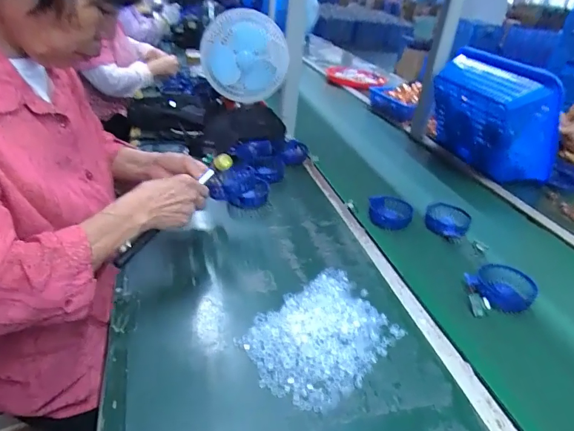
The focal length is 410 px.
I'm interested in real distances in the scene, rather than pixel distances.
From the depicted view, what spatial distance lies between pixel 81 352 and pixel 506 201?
3.003 feet

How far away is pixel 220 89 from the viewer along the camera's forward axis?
3.642 feet

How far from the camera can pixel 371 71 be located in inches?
71.65

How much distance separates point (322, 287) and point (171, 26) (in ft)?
5.910

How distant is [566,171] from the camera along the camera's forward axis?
1.054 m

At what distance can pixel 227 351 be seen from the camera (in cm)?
52.8

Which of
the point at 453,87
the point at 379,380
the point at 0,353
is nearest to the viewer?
the point at 379,380

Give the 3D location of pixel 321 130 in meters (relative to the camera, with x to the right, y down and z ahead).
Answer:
(0.097, -0.237, 1.136)

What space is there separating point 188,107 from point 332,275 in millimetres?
722

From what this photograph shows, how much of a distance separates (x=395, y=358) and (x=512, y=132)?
2.248 ft

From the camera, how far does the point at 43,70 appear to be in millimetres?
552

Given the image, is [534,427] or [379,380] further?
[534,427]

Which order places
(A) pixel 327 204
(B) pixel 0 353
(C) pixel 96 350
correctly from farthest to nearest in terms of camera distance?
(A) pixel 327 204, (C) pixel 96 350, (B) pixel 0 353

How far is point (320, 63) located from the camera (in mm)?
2294

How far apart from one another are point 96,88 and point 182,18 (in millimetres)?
797

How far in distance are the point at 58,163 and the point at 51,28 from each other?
180 millimetres

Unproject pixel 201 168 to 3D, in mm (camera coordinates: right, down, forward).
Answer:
(-155, -85, 738)

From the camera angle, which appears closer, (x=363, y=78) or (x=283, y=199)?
(x=283, y=199)

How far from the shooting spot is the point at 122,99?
134.4 cm

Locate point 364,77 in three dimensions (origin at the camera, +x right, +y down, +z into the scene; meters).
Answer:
(0.341, -0.611, 1.802)

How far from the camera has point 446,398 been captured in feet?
1.585

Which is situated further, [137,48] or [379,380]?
[137,48]

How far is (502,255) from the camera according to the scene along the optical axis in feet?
2.753
